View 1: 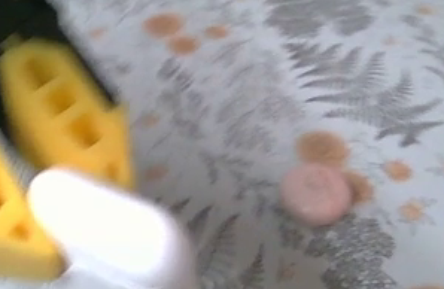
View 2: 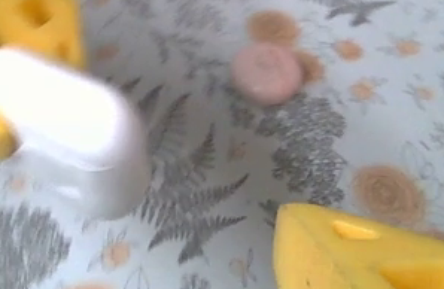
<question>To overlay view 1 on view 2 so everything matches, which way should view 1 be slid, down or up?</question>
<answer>up</answer>
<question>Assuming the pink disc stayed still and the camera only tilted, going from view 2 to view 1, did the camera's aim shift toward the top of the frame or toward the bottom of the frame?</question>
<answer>toward the top of the frame</answer>
